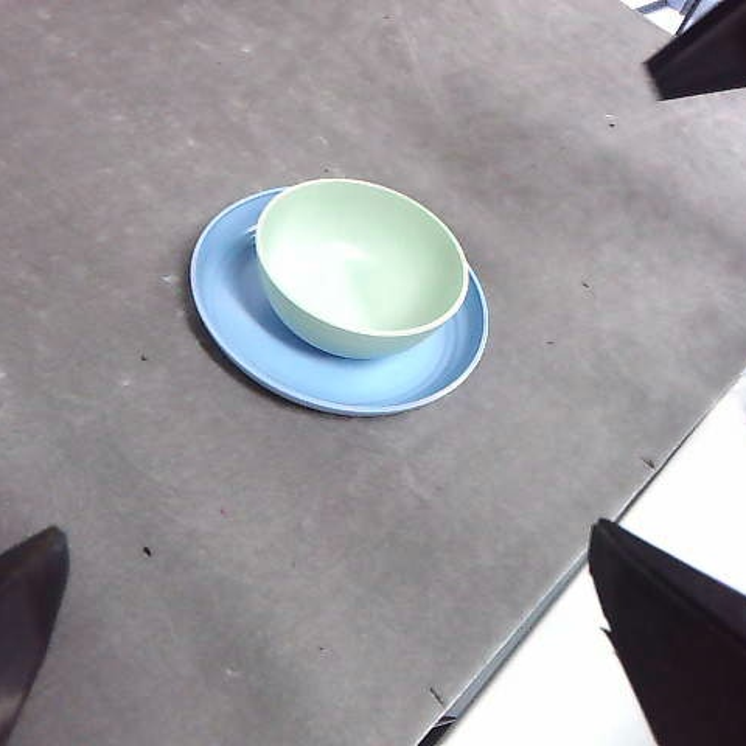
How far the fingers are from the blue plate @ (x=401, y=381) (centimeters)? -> The gap is 33.3 cm.
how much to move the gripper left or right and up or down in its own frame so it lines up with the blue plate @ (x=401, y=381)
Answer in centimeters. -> Go 4.4 cm to the right and 9.2 cm down.
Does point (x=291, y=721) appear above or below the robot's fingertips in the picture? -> Point (x=291, y=721) appears below the robot's fingertips in the picture.
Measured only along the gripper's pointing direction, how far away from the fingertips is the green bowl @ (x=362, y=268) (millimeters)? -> Looks like 400 mm.
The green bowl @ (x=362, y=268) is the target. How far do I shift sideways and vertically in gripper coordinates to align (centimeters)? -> To line the gripper up with the green bowl @ (x=362, y=268) in its own frame, it should move 2.1 cm to the right and 3.6 cm down.
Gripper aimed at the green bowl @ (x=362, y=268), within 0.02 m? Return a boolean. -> false
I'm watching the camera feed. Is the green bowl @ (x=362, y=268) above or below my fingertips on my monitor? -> In the 2D image, the green bowl @ (x=362, y=268) is above the fingertips.
